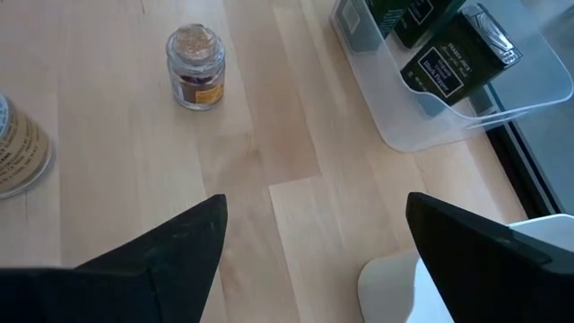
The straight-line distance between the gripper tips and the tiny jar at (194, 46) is 0.14 metres.
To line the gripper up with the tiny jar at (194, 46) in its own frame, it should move 0.07 metres to the left and 0.06 metres up.
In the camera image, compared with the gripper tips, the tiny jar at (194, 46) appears higher.
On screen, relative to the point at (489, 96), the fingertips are lower.
